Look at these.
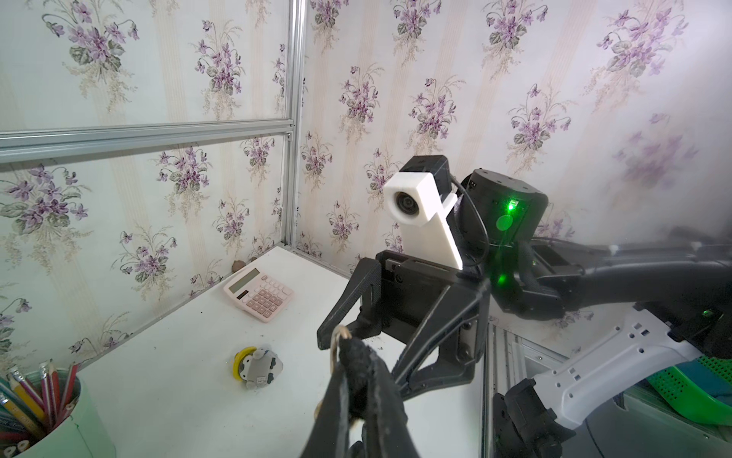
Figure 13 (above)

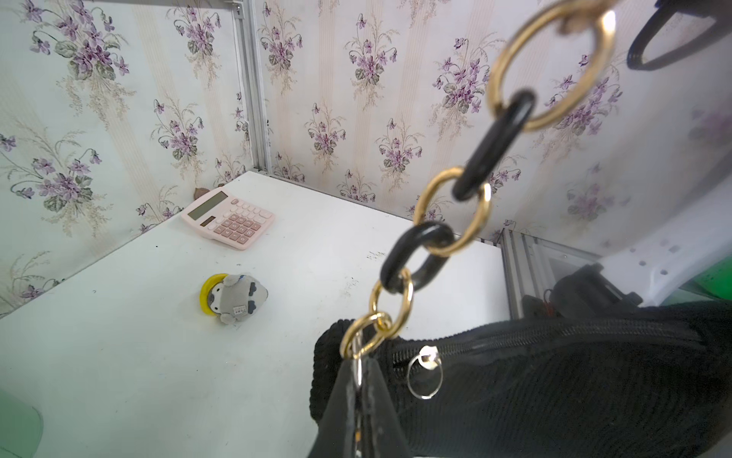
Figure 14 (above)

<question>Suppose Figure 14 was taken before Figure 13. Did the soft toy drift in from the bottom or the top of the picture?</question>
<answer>the top</answer>
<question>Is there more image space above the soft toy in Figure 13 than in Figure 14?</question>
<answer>yes</answer>
